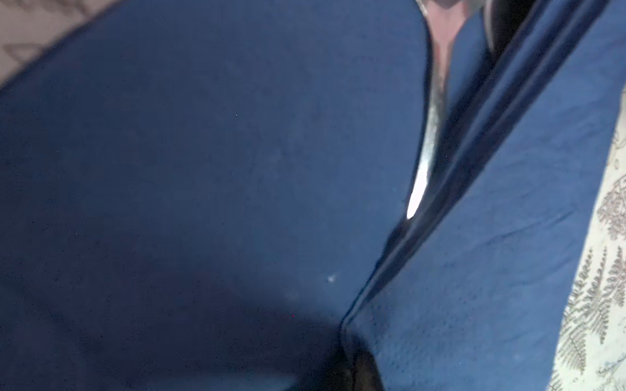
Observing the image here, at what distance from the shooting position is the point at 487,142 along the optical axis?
0.09 m

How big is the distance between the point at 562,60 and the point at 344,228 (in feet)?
0.21

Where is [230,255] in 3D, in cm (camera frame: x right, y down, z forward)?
(-1.4, 1.0, 7.2)

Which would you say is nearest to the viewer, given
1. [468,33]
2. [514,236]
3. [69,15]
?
[69,15]

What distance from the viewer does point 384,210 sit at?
0.272 feet

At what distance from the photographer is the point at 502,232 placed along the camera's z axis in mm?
99

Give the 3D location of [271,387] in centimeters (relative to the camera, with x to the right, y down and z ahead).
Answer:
(-0.8, 3.9, 8.9)

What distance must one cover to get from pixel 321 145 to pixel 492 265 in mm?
65

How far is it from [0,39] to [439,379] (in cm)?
12.1

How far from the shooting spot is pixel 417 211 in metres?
0.09

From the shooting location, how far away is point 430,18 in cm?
6.8

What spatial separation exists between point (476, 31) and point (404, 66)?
0.063 ft

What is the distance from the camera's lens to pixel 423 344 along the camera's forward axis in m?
0.10

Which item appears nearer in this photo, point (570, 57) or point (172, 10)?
point (172, 10)

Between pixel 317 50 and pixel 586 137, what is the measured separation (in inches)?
3.33

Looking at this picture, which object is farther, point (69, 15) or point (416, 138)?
point (416, 138)

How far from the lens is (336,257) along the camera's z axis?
8.2 centimetres

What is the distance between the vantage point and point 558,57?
80 millimetres

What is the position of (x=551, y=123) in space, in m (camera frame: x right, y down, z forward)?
(0.061, -0.017, 0.088)

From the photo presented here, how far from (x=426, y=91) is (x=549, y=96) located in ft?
0.12

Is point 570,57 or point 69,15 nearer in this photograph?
point 69,15

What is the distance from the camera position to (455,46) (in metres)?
0.07

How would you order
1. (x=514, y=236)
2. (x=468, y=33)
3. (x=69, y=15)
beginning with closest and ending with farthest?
1. (x=69, y=15)
2. (x=468, y=33)
3. (x=514, y=236)
